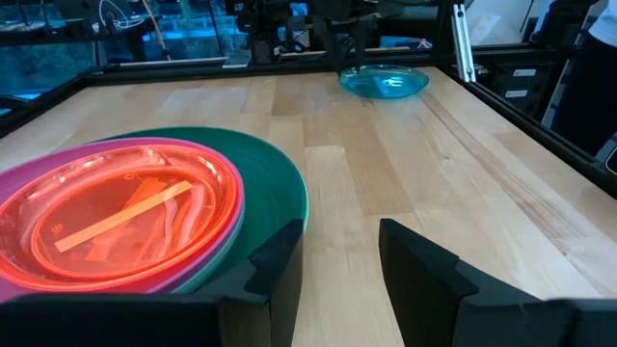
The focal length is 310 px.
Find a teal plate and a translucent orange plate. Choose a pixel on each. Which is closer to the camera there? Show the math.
Teal plate: pixel (384, 82), depth ≈ 54.6 cm
Translucent orange plate: pixel (121, 222), depth ≈ 22.3 cm
Depths: 22.3 < 54.6
Closer: translucent orange plate
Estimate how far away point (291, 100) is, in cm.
51.0
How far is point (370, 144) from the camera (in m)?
0.39
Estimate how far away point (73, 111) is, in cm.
51.5
